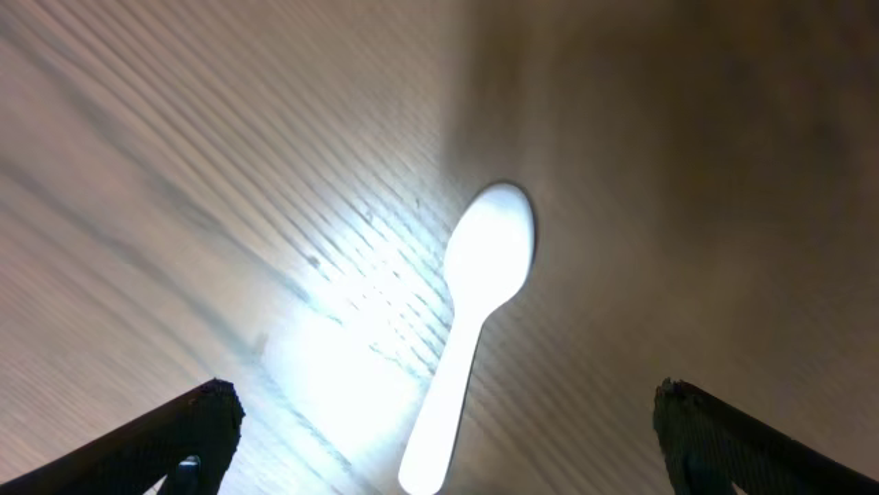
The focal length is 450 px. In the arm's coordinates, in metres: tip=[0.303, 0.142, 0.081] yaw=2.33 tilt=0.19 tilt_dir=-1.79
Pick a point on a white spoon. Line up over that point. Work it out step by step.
White spoon: at (489, 252)
Going straight down, the gripper lands at: (465, 263)
Offset right in the image ≈ 0.010 m
Offset up in the image ≈ 0.005 m
Image right, in the arm's axes = (cos(yaw), sin(yaw)) = (cos(2.33), sin(2.33)) = (-0.688, 0.725)
Image up, in the arm's axes = (-sin(yaw), cos(yaw)) = (-0.725, -0.688)
Move = offset right * image right + offset up * image up = 0.010 * (-0.688, 0.725) + 0.005 * (-0.725, -0.688) = (-0.011, 0.004) m
New position = tip + move = (0.303, 0.142) + (-0.011, 0.004) = (0.292, 0.146) m
Length of the move = sqrt((-0.011)^2 + 0.004^2) = 0.012 m
Lined up before moving (within 0.02 m)? 0.012 < 0.02, so yes
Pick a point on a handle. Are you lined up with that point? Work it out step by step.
Handle: at (434, 432)
Going straight down, the gripper lands at: (465, 263)
Offset right in the image ≈ -0.012 m
Offset up in the image ≈ -0.087 m
Image right, in the arm's axes = (cos(yaw), sin(yaw)) = (cos(2.33), sin(2.33)) = (-0.688, 0.725)
Image up, in the arm's axes = (-sin(yaw), cos(yaw)) = (-0.725, -0.688)
Move = offset right * image right + offset up * image up = -0.012 * (-0.688, 0.725) + (-0.087) * (-0.725, -0.688) = (0.071, 0.051) m
New position = tip + move = (0.303, 0.142) + (0.071, 0.051) = (0.374, 0.193) m
Length of the move = sqrt(0.071^2 + 0.051^2) = 0.087 m
Lined up (within 0.02 m)? 0.087 >= 0.02, so no
